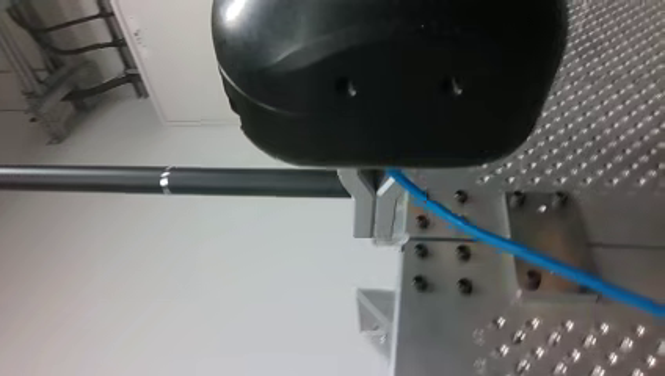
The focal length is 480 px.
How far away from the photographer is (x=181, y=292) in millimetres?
1242

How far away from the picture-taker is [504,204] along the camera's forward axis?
0.38 m

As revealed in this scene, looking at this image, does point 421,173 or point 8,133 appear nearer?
point 421,173

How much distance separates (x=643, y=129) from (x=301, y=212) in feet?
3.49

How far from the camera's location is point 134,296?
1251 millimetres

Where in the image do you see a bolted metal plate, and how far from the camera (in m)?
(439, 251), 0.350 m

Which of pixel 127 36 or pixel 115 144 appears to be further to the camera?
pixel 115 144

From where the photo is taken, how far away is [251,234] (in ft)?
4.50

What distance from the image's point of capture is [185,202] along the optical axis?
1.51 metres

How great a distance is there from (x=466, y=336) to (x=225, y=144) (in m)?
1.52

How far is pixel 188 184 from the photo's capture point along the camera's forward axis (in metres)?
0.50

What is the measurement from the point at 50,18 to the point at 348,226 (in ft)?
4.79

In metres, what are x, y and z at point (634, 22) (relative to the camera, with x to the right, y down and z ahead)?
(0.369, -0.225, 0.593)

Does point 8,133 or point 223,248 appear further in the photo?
point 8,133

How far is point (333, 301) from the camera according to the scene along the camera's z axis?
3.829 ft

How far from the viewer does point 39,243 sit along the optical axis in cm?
145.1

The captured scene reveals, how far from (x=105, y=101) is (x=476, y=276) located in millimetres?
2098

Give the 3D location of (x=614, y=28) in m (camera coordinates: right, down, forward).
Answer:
(0.338, -0.213, 0.585)
